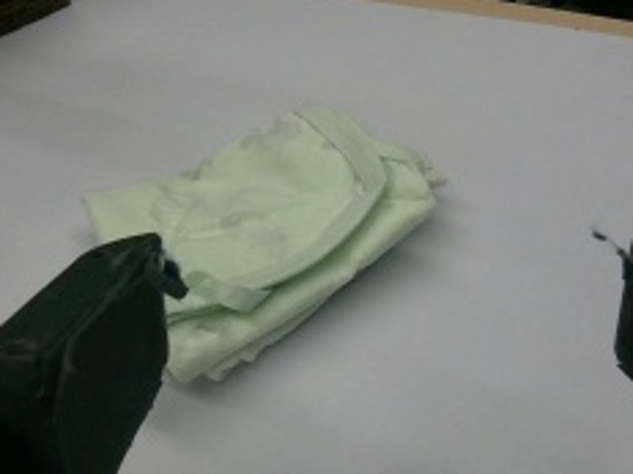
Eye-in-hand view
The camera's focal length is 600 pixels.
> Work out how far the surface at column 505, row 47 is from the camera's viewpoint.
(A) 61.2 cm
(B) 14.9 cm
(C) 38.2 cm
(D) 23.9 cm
(C)
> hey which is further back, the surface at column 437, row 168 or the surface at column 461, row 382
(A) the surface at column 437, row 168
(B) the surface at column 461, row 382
(A)
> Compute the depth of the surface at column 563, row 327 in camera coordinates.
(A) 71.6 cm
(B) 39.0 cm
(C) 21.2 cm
(C)
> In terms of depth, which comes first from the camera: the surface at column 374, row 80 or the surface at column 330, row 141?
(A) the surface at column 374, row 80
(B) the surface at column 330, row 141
(B)
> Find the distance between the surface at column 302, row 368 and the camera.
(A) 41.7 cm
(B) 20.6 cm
(B)
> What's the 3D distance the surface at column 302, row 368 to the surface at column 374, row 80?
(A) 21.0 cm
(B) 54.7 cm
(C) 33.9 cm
(A)
